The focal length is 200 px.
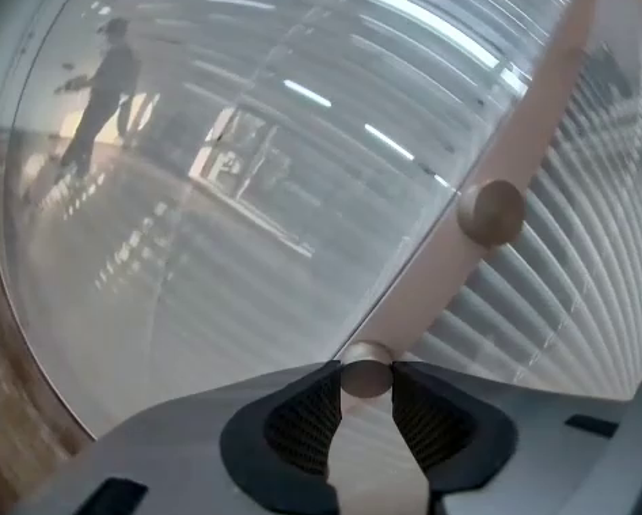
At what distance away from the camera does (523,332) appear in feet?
0.326

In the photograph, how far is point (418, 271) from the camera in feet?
0.320

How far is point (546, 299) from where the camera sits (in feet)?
0.306

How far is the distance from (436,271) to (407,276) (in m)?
0.016

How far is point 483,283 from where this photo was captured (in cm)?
10.4

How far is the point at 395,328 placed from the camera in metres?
0.102

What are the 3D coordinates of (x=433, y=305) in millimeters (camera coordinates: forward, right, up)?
(97, 59, -26)

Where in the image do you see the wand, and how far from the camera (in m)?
(425, 294), 0.097 m

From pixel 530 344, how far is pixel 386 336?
125 millimetres

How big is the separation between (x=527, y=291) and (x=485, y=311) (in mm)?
38

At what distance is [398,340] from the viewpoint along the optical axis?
0.335 feet

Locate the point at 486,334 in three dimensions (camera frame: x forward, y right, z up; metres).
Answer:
(0.105, 0.110, -0.054)

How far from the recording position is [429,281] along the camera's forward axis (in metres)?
0.097

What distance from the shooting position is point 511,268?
0.099 meters

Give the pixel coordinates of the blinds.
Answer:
(610, 257)

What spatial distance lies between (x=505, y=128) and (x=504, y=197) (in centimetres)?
4.5
